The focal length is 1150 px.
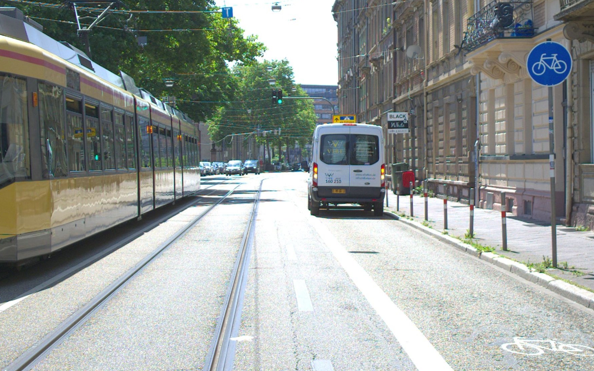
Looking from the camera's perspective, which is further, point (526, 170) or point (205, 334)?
point (526, 170)

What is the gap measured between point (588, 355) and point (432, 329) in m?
1.71

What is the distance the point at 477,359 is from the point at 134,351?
2.74 m

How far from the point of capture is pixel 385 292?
13.4 meters

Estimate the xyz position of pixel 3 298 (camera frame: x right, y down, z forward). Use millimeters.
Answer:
(-3234, 1244, 12697)

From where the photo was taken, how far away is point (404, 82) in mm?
54572

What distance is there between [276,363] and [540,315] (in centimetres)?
392

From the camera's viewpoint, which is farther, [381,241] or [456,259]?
[381,241]

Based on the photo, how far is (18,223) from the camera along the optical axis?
1384 cm

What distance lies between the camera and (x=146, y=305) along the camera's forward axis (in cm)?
1226

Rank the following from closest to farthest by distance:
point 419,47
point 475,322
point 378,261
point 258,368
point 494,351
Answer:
point 258,368 → point 494,351 → point 475,322 → point 378,261 → point 419,47

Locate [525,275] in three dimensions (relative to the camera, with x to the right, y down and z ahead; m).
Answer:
(3.11, 1.22, 15.72)

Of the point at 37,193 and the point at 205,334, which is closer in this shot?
the point at 205,334

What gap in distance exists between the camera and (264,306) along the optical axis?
12.1m

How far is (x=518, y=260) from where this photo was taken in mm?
17018

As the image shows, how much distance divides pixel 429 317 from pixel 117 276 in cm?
540

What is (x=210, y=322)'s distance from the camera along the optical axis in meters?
10.9

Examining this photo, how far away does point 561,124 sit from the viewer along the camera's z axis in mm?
25493

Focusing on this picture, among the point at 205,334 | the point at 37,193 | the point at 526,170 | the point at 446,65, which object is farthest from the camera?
the point at 446,65

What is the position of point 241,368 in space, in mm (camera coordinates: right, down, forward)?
(-408, 1341, 8519)

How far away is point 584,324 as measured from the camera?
1112 cm

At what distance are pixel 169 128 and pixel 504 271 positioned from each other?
54.6 feet

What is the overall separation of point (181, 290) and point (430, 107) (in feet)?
115
